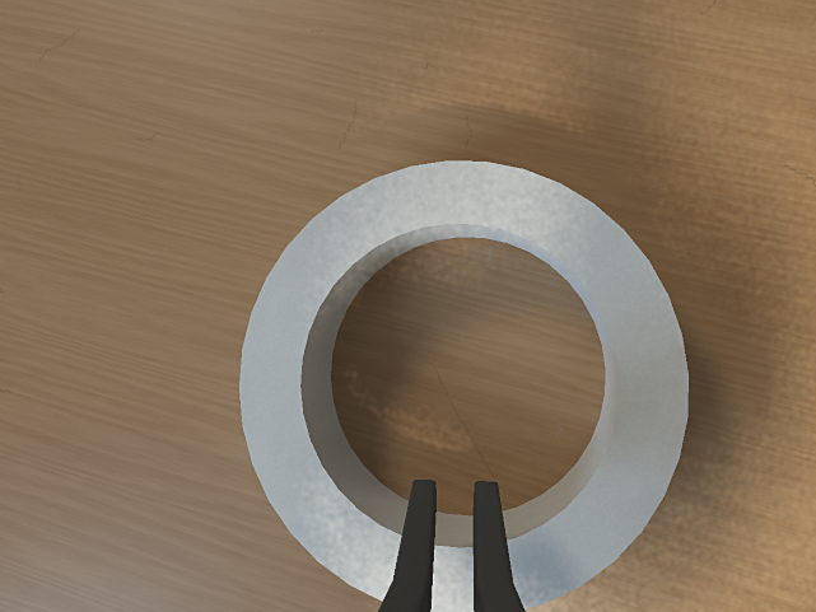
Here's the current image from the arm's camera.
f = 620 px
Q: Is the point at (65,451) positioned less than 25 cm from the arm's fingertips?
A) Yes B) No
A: A
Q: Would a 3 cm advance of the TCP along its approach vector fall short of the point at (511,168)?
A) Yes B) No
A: A
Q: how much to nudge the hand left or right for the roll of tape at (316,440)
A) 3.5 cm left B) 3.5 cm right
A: A
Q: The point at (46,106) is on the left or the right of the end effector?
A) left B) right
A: A
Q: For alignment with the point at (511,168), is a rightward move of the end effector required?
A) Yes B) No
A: A
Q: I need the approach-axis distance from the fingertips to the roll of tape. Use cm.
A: 2.1 cm
